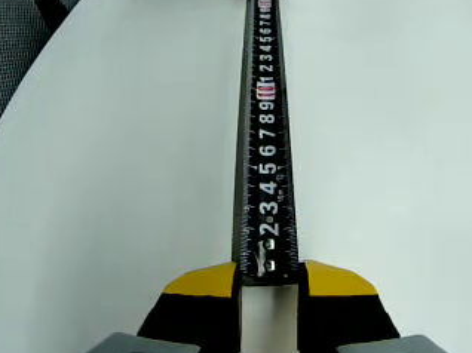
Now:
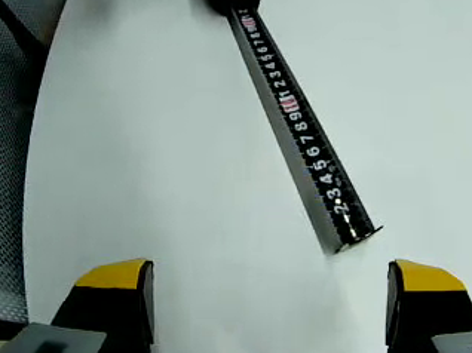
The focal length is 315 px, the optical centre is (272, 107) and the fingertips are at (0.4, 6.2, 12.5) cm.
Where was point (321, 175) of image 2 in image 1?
[263, 181]
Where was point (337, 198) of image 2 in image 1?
[271, 211]
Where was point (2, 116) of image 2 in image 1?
[11, 60]
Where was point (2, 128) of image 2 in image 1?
[6, 70]
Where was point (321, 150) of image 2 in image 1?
[277, 151]
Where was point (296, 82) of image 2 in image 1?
[285, 70]
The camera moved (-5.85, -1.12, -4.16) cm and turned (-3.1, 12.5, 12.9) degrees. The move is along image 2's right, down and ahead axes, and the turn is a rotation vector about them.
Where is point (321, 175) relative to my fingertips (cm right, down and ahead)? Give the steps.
Same point in image 1: (263, 181)
Lens distortion: small
Corrected for the turn = (263, 181) rotated by (3.1, -12.5, -12.9) degrees = (209, 173)
Disparity in x = 209 - 321 = -112 px
Pixels from centre = 209 - 272 = -63 px
Depth = (focal length × move right - pixels from centre × move ahead) / disparity = (315 × (-5.85) - (-63) × (-4.16)) / (-112) = (-1842.75 - 262.08) / (-112) = -2104.83 / (-112) = 18.8 cm
Right of the camera ≈ 3.0 cm
Down from the camera ≈ 4.2 cm
Offset = (right, down, depth) - fingertips = (3.0, 4.2, 18.8) - (0.4, 6.2, 12.5) = (2.6, -2.0, 6.3) cm
Is that point where the fingertips would close? no
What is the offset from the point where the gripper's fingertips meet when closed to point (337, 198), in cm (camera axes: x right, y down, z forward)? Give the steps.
Same point in image 1: (271, 211)
Lens distortion: small
Corrected for the turn = (271, 211) rotated by (3.1, -12.5, -12.9) degrees = (224, 199)
Disparity in x = 224 - 337 = -113 px
Pixels from centre = 224 - 272 = -48 px
Depth = (focal length × move right - pixels from centre × move ahead) / disparity = (315 × (-5.85) - (-48) × (-4.16)) / (-113) = (-1842.75 - 199.68) / (-113) = -2042.43 / (-113) = 18.1 cm
Right of the camera ≈ 3.9 cm
Down from the camera ≈ 5.5 cm
Offset = (right, down, depth) - fingertips = (3.9, 5.5, 18.1) - (0.4, 6.2, 12.5) = (3.5, -0.7, 5.6) cm
Is that point where the fingertips would close? no
